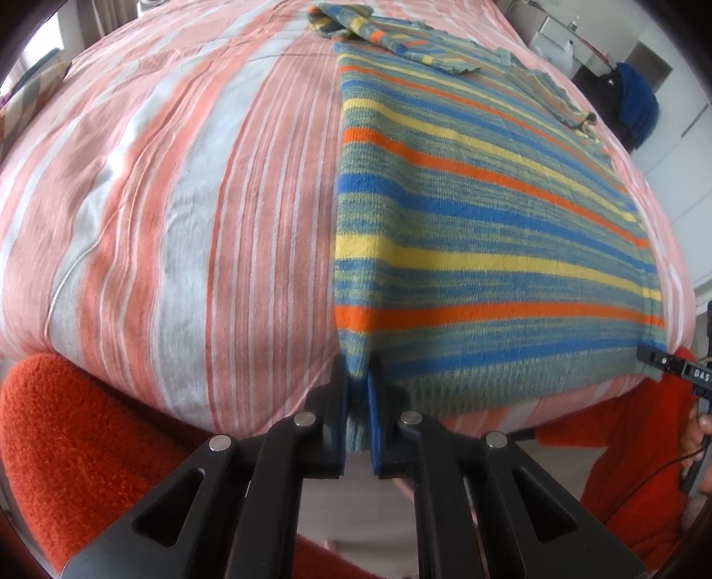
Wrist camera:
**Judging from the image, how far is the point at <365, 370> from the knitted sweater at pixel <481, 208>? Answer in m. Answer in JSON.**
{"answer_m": 0.097}

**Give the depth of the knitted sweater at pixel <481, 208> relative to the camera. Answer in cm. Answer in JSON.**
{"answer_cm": 12.3}

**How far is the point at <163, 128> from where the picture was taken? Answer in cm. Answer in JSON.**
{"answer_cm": 11.2}

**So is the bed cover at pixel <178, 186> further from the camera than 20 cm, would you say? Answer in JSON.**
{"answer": false}

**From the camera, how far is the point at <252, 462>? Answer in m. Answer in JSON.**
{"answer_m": 0.061}

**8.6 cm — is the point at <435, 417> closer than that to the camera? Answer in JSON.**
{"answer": false}

